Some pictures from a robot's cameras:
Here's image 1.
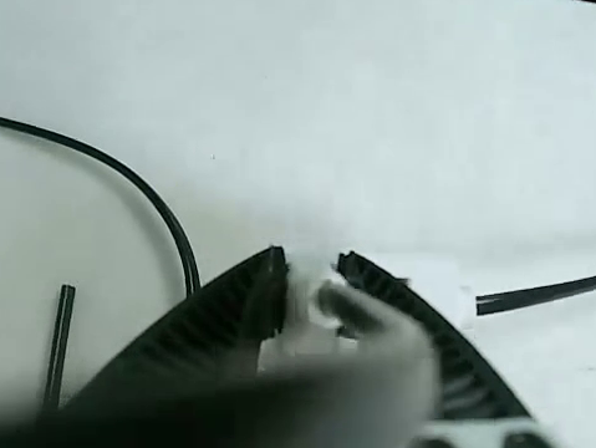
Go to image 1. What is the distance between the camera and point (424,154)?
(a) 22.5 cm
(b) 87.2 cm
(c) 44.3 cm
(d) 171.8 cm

a

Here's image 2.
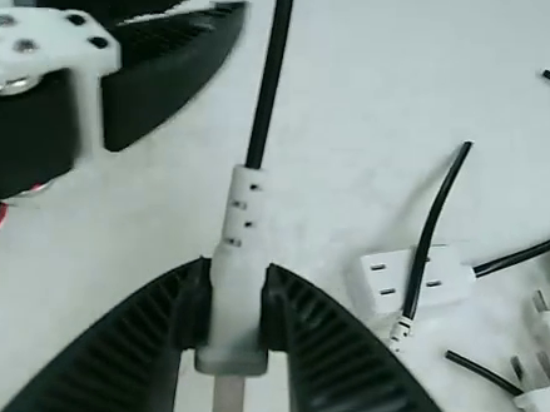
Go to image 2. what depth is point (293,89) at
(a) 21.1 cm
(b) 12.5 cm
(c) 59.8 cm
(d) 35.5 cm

d

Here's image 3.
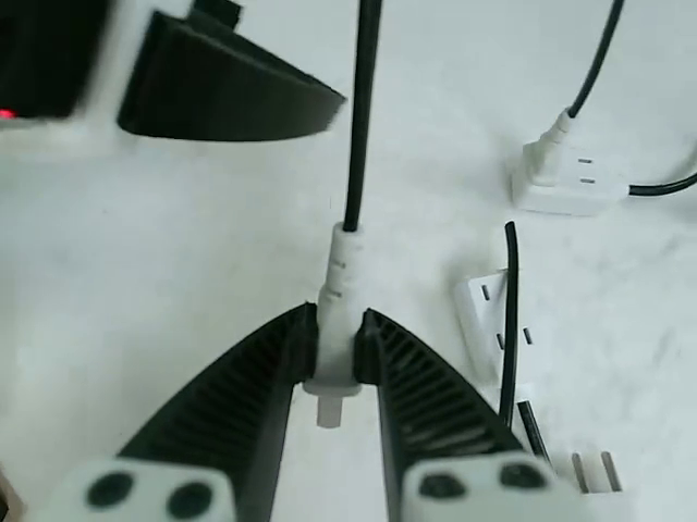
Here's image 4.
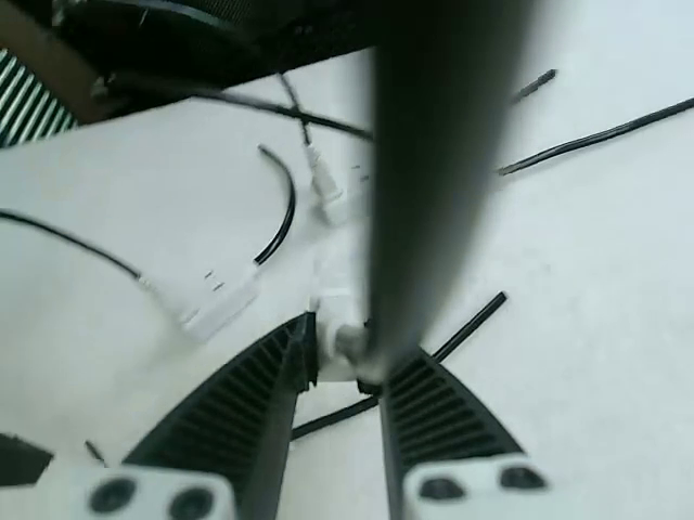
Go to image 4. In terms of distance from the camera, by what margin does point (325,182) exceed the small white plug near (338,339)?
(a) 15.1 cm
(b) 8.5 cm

a

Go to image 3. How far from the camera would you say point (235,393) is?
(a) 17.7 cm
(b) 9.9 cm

b

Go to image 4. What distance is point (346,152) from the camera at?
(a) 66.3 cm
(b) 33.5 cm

b

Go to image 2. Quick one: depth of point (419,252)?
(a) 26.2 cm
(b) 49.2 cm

a

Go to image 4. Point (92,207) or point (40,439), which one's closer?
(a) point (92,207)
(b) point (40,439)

b

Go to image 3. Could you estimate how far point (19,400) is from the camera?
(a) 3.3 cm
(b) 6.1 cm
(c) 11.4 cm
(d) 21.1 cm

d

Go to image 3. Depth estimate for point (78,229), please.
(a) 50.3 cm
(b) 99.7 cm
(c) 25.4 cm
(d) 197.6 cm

c

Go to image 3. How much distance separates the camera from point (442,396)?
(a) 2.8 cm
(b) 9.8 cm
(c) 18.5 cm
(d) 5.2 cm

b

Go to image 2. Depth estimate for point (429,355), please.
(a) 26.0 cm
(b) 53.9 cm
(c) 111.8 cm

a

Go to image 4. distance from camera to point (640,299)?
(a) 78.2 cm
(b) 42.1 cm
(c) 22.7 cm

c

